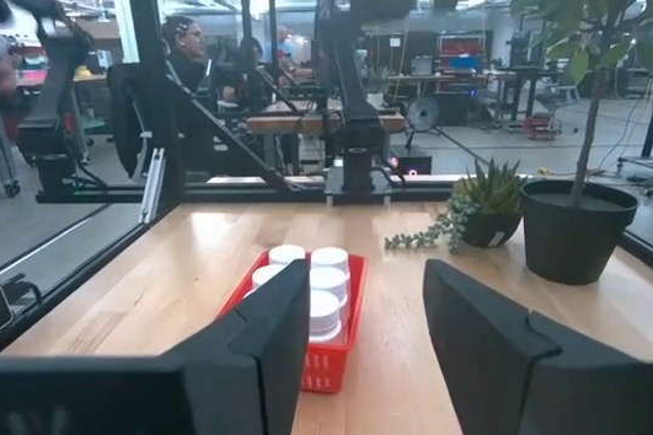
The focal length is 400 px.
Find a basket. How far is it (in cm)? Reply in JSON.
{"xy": [326, 355], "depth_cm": 27.9}
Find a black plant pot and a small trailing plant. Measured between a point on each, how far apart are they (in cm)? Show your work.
Black plant pot: at (572, 234), depth ≈ 43.9 cm
Small trailing plant: at (485, 194), depth ≈ 53.5 cm
Difference in the image plane ≈ 7.8 cm
Depth difference = 53.5 − 43.9 = 9.6 cm
Distance = √(difference in the image plane² + depth difference²) = √(7.8² + 9.6²) = 12.4 cm
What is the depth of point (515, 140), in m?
4.115
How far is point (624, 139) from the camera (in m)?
3.786
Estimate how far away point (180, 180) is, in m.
0.759
